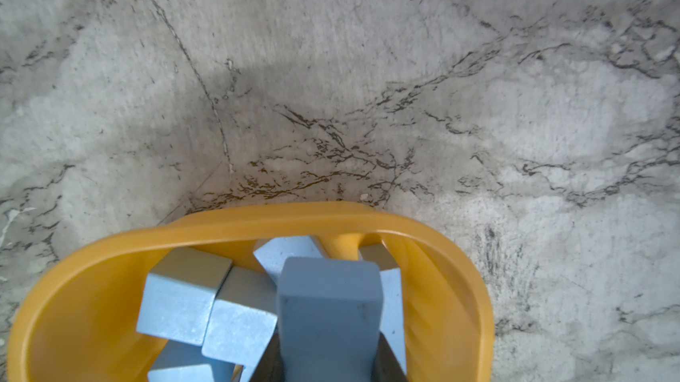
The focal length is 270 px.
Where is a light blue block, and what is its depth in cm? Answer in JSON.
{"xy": [184, 281], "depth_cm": 12.0}
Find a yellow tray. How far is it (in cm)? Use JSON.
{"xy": [80, 358], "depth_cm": 10.3}
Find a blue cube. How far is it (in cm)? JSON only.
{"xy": [395, 333], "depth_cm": 13.9}
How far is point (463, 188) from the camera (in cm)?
15.7
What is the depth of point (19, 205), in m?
0.137
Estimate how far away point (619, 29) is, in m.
0.146
